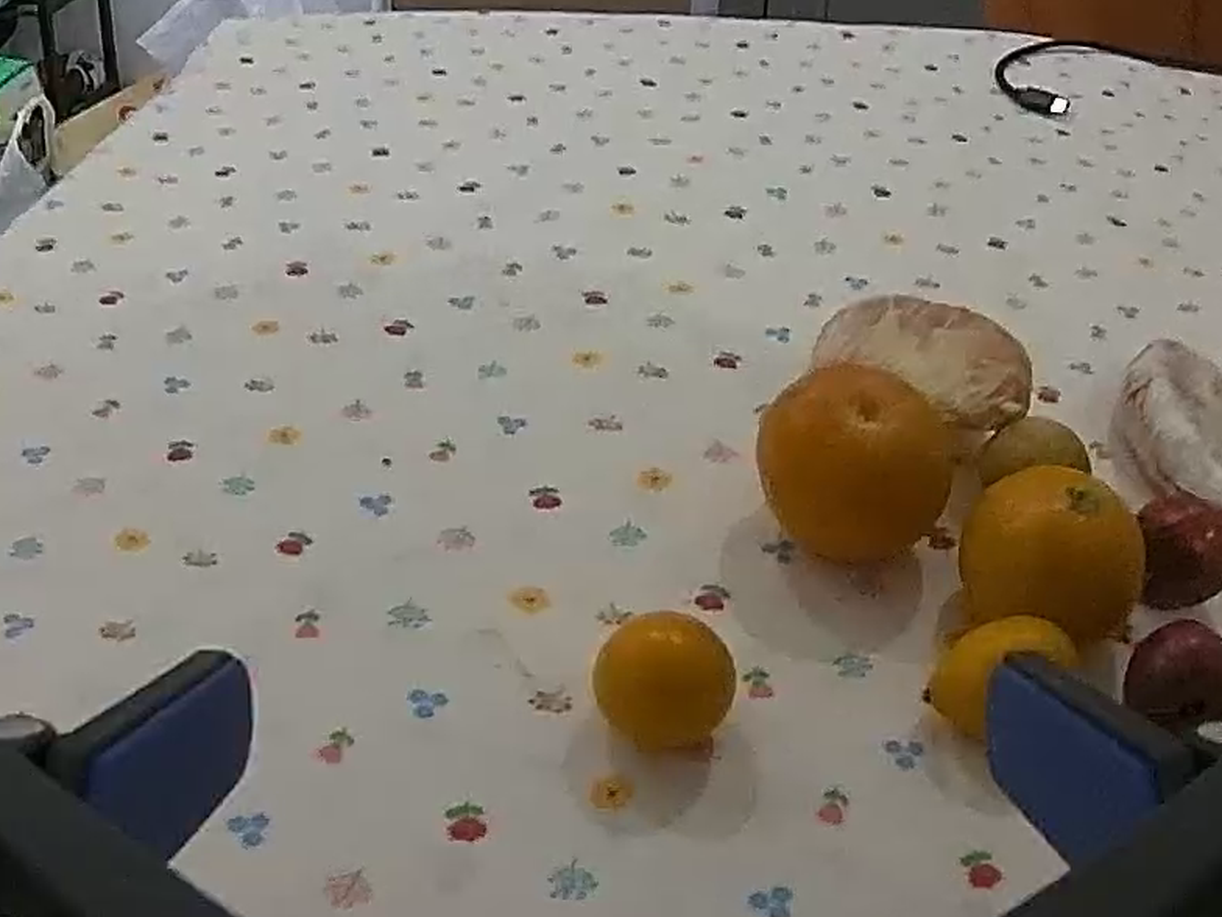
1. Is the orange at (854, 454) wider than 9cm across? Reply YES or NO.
NO
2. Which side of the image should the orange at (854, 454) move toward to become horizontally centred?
left
